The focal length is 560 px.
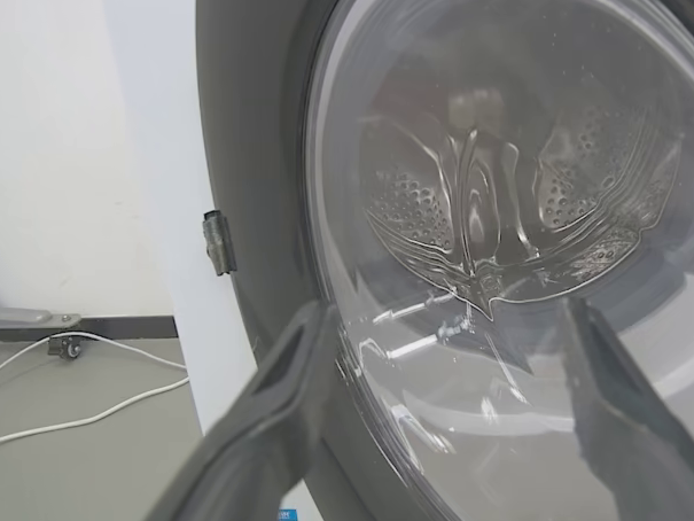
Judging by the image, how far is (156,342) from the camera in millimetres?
1236

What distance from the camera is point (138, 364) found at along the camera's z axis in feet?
3.843

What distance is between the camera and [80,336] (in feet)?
4.051

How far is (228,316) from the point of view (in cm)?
50.0

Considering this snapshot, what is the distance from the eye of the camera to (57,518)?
0.834 meters

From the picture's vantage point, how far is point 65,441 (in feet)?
3.234

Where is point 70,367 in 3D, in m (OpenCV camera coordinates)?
(-0.523, 0.208, 1.186)

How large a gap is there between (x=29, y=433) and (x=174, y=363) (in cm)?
24.9

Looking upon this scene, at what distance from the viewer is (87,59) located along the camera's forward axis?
1024mm

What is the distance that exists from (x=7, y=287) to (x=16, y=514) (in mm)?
530

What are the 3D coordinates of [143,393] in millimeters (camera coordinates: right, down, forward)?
(-357, 238, 1082)

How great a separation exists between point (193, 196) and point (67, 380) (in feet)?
2.767

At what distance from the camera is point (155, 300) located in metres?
1.204

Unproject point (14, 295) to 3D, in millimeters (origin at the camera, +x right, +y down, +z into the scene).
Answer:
(-648, 71, 1240)

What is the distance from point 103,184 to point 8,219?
0.672ft

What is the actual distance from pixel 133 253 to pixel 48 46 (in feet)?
1.230

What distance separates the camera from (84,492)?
0.871 m
